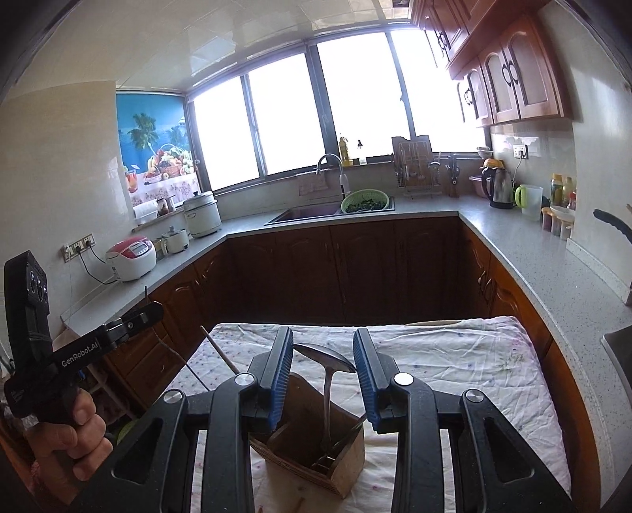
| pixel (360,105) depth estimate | 161 cm |
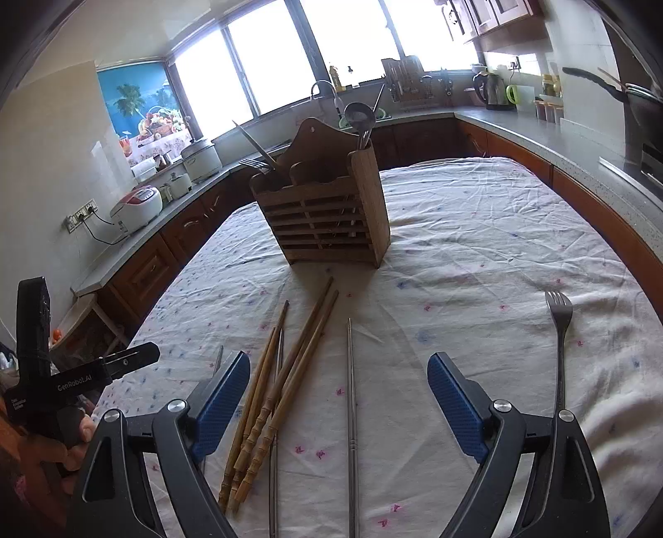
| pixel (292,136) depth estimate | 178 cm |
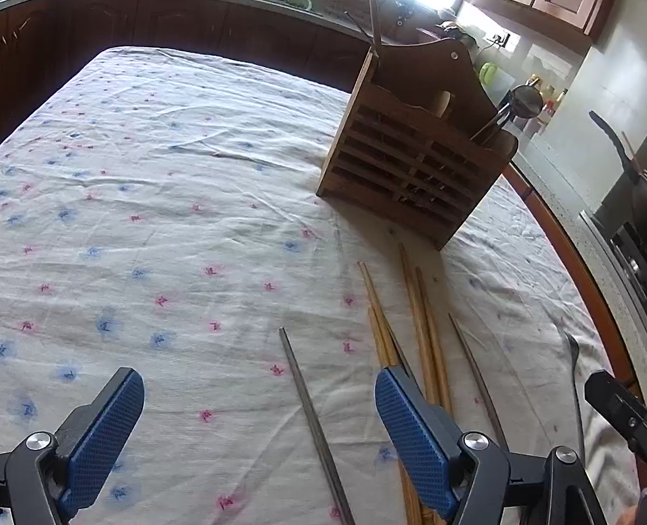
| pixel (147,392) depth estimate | 15 cm |
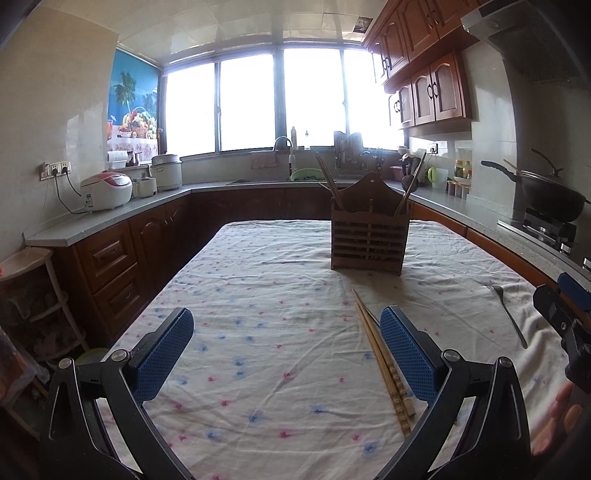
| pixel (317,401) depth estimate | 18 cm |
